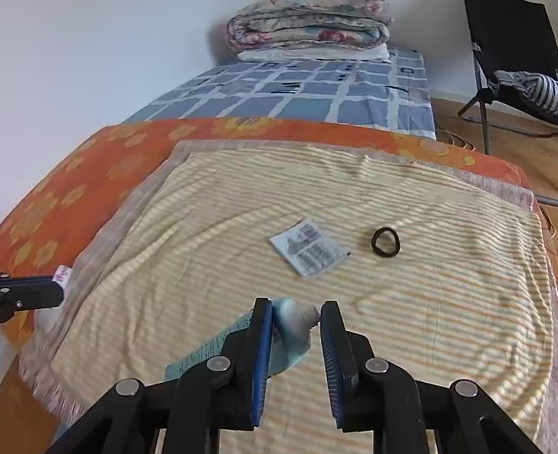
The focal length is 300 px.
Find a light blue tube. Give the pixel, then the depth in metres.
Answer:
(290, 339), 0.117 metres

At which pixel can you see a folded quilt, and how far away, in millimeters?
(310, 18), 1045 millimeters

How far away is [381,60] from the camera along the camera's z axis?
1092 mm

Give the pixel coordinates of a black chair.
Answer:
(528,57)

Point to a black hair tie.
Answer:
(385, 241)

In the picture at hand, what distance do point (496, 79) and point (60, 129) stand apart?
1468 millimetres

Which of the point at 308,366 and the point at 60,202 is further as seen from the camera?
the point at 60,202

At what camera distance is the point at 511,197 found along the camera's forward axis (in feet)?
1.211

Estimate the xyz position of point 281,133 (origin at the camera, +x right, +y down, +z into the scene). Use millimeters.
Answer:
(5, -186, 578)

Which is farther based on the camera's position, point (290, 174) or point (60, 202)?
point (60, 202)

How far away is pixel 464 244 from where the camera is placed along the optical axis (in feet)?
1.042

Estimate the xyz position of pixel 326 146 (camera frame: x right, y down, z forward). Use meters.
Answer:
(0.078, -0.135, 0.484)

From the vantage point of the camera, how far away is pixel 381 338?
25.5 cm

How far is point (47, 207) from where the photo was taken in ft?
1.782

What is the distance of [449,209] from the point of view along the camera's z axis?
14.22 inches

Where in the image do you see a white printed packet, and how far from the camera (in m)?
(310, 253), 0.332 m

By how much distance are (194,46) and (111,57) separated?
0.486 meters

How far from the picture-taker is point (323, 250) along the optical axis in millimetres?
334

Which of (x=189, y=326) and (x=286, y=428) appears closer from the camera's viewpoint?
(x=286, y=428)

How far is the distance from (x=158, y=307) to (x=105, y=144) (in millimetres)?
644

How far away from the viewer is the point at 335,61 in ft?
3.675

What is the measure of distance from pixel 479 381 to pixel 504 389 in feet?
0.100
